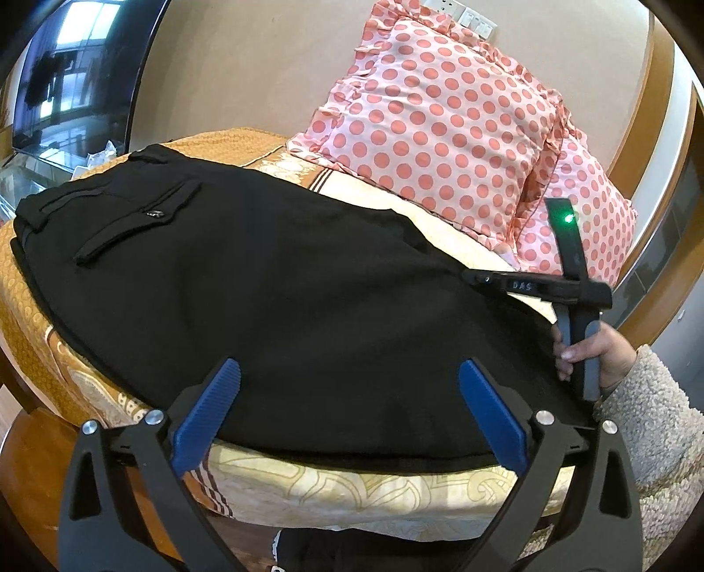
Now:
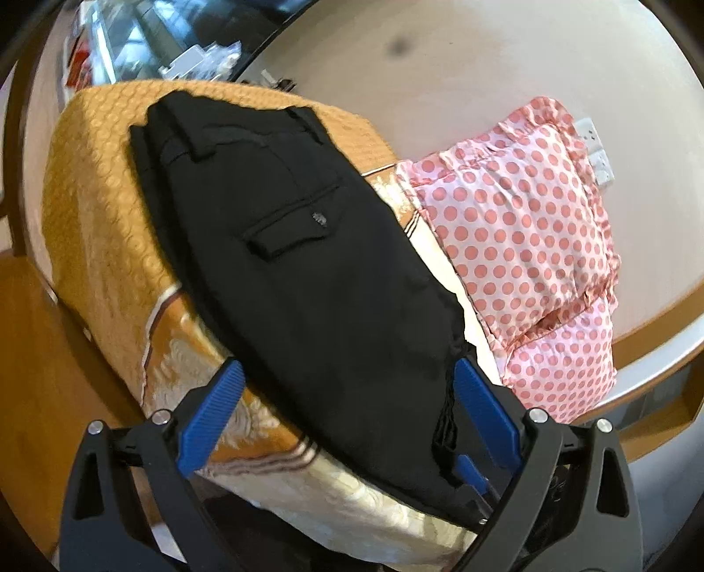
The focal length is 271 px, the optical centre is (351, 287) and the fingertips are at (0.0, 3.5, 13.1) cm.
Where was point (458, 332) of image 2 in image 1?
[419, 242]
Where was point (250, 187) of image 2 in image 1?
[80, 224]
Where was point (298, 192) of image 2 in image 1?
[134, 205]
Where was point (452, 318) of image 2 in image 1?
[401, 232]
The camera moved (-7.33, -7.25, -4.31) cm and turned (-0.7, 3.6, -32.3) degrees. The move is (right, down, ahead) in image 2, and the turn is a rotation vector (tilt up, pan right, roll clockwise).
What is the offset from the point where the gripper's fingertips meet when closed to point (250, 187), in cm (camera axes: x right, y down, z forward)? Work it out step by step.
Same point in image 1: (80, 224)
Lens distortion: too large to triangulate
Depth by eye ≈ 13.1 cm
Right of the camera ≈ -5.4 cm
Down from the camera ≈ -5.4 cm
From the fingertips = (right, down, depth) - fingertips = (-5.4, -5.4, 13.1) - (0.0, 3.5, 13.1) = (-5.4, -8.9, 0.0) cm
Would the fingertips close on that exact spot? no
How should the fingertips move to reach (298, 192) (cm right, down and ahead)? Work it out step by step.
Same point in image 1: (134, 205)
Lens distortion: too large to triangulate
Depth by eye ≈ 17.0 cm
Right of the camera ≈ -3.5 cm
Down from the camera ≈ -6.3 cm
From the fingertips = (right, down, depth) - fingertips = (-3.5, -6.3, 17.0) - (0.0, 3.5, 13.1) = (-3.5, -9.8, 3.9) cm
Would the fingertips close on that exact spot? no
